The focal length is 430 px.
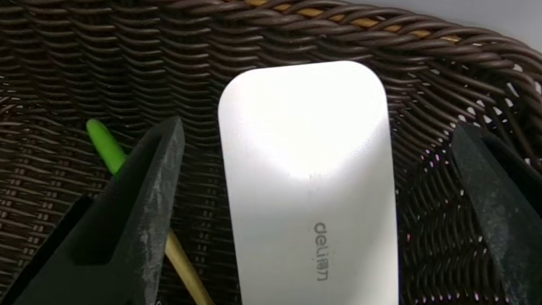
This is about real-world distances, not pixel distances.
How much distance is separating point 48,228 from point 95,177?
3.3 centimetres

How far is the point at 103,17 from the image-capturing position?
174mm

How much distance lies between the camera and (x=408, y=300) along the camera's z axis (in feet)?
0.658

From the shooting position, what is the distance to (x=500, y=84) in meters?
0.160

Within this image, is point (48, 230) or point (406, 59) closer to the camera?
point (406, 59)

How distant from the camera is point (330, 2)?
0.159m

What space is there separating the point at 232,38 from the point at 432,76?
0.266 feet

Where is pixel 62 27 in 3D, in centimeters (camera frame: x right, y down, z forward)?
(-8.8, -5.3, 18.4)

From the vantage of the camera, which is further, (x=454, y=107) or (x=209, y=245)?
(x=209, y=245)

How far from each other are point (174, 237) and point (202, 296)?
0.034 meters

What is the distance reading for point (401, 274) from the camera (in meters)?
0.210

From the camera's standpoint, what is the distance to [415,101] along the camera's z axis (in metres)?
0.183

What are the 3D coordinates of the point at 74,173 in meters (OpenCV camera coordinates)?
(-0.104, 0.011, 0.229)

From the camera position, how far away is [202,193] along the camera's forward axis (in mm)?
226

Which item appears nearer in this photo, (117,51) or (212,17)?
(212,17)

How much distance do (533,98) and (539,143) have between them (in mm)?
17

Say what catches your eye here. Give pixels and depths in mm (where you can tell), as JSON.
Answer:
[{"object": "pasta spoon", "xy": [194, 292], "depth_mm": 196}, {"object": "white case", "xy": [311, 216]}, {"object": "green handle", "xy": [105, 145], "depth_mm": 218}]

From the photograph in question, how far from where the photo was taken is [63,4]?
0.567ft
